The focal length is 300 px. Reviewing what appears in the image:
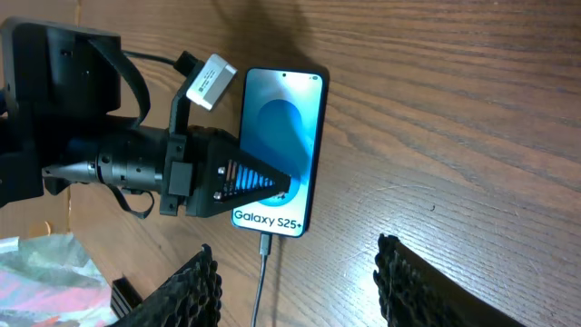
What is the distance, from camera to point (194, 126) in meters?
0.267

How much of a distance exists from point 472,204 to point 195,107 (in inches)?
13.23

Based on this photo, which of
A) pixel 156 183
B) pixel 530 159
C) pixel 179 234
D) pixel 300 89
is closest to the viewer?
pixel 530 159

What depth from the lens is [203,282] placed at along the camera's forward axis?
0.280 ft

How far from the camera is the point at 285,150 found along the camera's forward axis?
0.922 ft

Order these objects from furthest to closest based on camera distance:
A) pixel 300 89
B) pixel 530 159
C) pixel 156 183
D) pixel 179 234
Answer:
1. pixel 179 234
2. pixel 300 89
3. pixel 156 183
4. pixel 530 159

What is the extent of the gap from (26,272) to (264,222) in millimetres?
854

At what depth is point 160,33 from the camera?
1.475ft

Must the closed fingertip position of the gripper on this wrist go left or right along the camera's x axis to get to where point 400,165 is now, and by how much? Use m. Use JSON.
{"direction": "right", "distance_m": 0.088}

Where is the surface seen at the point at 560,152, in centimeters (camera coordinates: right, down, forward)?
(16.0, -0.6, 17.1)

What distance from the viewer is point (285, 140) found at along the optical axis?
0.919ft

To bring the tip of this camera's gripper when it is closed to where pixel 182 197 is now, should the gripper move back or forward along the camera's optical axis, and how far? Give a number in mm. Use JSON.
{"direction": "forward", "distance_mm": 137}

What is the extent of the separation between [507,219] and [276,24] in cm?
26.2

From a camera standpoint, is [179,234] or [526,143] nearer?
[526,143]

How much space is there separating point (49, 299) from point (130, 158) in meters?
0.920

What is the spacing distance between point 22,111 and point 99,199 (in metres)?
0.529

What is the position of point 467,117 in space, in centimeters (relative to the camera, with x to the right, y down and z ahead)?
(12.3, -3.1, 20.0)

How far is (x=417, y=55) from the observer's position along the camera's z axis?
219mm

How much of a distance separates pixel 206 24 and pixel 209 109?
0.198 m

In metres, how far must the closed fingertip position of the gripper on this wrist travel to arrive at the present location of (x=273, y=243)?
0.230

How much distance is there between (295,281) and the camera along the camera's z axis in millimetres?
301

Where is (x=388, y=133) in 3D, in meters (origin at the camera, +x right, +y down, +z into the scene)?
(0.080, -0.023, 0.234)

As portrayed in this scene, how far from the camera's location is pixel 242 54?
0.336 meters

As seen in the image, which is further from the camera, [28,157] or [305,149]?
[305,149]

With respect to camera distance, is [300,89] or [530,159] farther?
[300,89]

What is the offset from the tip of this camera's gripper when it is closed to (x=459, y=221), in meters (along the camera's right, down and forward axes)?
(0.121, 0.007, 0.111)

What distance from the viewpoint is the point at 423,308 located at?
6.1cm
